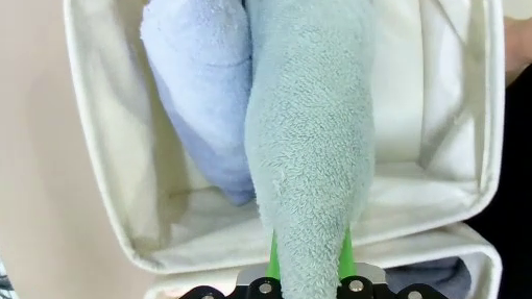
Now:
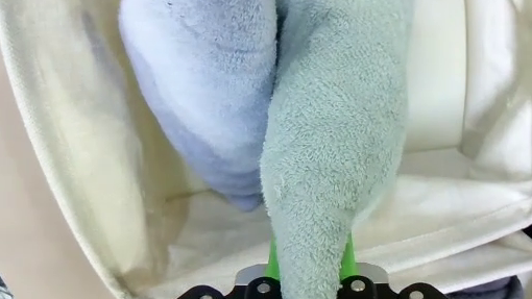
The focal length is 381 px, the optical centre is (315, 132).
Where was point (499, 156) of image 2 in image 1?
[447, 164]
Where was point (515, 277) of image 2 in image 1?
[459, 258]
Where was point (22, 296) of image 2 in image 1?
[21, 285]
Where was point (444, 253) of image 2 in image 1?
[397, 234]
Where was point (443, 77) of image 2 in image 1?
[404, 101]
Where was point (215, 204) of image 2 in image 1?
[211, 198]
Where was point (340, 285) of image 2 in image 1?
on the gripper
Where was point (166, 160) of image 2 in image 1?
[172, 160]
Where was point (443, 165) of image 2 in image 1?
[402, 171]
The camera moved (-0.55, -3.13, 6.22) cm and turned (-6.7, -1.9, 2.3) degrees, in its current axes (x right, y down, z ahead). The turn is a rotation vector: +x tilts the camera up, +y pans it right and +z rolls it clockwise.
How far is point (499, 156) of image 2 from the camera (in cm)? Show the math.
In image 1: (447, 164)
Lens distortion: too large to triangulate
Depth by eye ≈ 24.6 cm
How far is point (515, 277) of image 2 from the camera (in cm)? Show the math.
In image 1: (459, 258)
Lens distortion: too large to triangulate
Depth by eye ≈ 21.4 cm
